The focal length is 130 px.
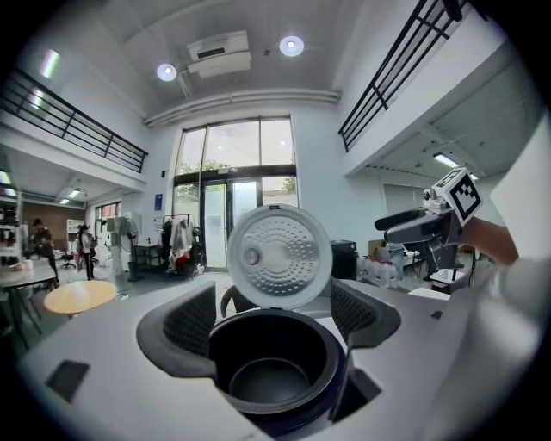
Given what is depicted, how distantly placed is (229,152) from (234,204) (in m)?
1.845

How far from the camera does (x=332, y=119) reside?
12.189 ft

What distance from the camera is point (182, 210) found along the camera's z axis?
389.7 centimetres

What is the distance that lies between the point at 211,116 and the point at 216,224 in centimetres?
397.9

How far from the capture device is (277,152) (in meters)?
3.914

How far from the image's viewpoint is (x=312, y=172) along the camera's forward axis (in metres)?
3.543

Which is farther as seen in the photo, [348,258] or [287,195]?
[287,195]

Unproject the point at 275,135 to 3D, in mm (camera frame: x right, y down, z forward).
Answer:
(9, -2817, 3986)

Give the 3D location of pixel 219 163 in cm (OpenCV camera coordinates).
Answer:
(-186.1, -185.1, 394.7)

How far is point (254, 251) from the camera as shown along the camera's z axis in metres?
0.327

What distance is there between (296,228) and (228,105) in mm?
5538

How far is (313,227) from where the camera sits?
0.304 metres

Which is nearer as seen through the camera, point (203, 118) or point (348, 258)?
point (348, 258)

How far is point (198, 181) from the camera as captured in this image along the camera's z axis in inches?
152.68

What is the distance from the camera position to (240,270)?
0.329 m

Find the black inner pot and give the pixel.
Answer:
(274, 369)

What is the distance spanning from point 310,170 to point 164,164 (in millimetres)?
4988

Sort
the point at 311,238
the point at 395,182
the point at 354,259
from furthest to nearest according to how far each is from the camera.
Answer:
1. the point at 395,182
2. the point at 354,259
3. the point at 311,238
